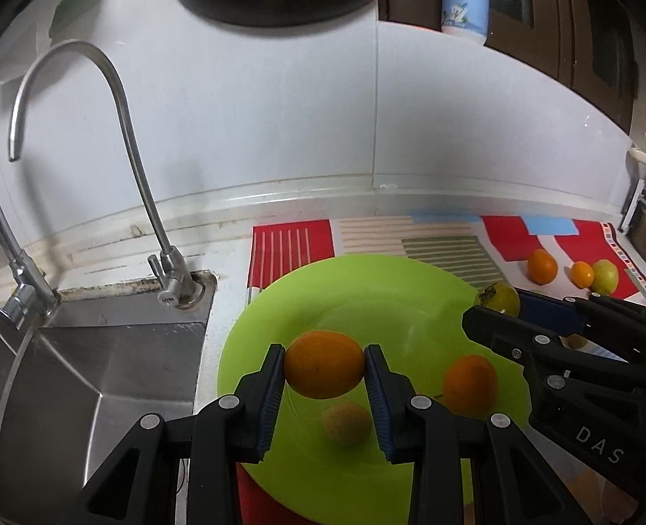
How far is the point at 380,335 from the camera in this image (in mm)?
199

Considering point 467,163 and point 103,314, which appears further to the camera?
point 467,163

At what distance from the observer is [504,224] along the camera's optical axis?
1.034 ft

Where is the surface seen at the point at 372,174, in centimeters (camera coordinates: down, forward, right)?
(-10.5, 30.7, 5.8)

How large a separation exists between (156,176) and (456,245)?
0.36 metres

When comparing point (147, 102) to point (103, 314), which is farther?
point (103, 314)

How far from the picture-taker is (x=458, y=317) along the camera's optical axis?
199mm

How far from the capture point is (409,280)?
0.23 metres

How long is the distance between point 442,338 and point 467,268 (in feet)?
0.35

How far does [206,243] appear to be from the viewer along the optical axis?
313 mm

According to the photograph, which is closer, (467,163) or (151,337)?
(151,337)

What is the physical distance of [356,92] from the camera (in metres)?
0.24

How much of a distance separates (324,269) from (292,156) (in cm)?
13.7

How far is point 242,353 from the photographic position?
17.5 cm

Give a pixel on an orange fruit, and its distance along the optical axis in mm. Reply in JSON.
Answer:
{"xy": [324, 364], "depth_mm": 101}

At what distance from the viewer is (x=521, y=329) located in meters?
0.09

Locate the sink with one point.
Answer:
[84, 371]

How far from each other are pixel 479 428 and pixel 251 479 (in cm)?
12.4

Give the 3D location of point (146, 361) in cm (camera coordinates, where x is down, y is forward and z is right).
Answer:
(9.2, 20.7, -17.1)
